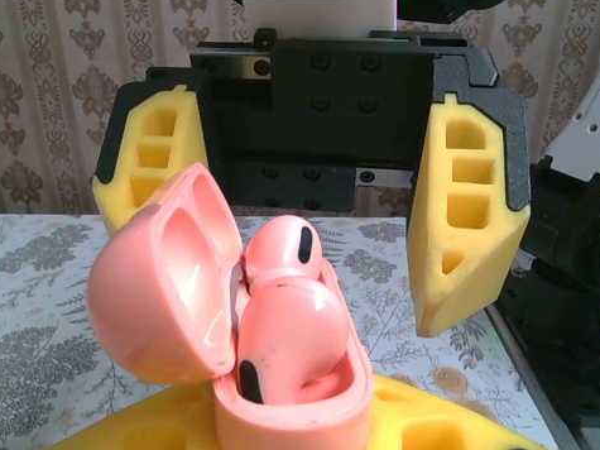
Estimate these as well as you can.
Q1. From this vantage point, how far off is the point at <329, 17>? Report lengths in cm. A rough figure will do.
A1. About 16 centimeters

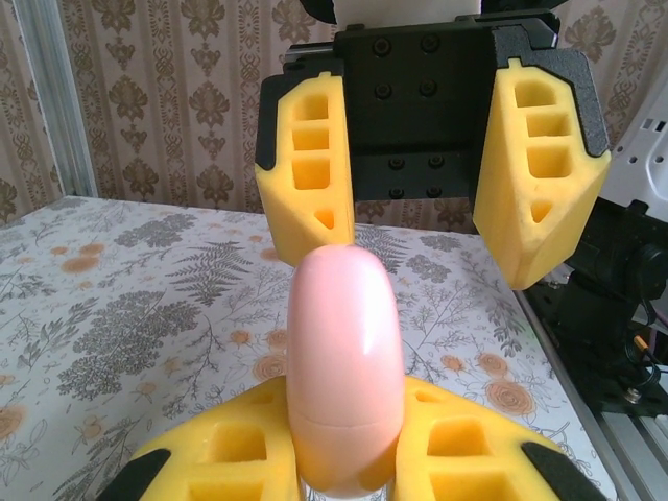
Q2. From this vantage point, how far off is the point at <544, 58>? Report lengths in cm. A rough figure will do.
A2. About 12 centimeters

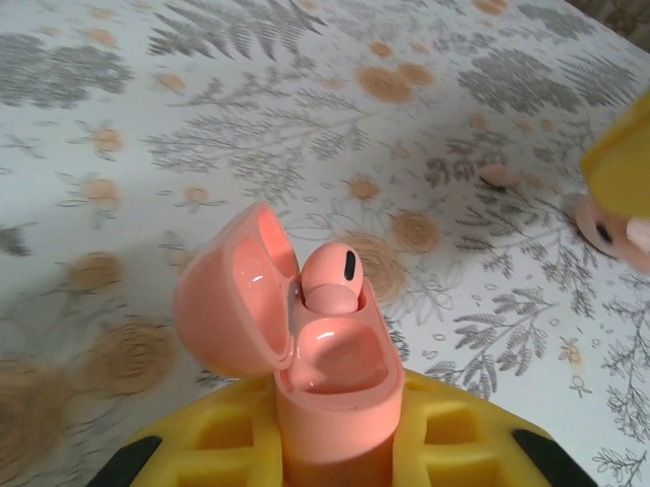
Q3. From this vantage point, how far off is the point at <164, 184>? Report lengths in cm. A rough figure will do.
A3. About 19 centimeters

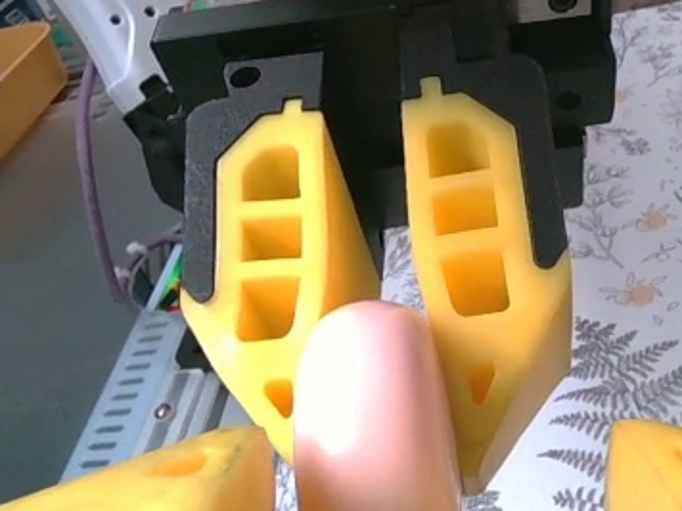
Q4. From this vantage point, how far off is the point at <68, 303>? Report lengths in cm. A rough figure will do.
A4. About 57 centimeters

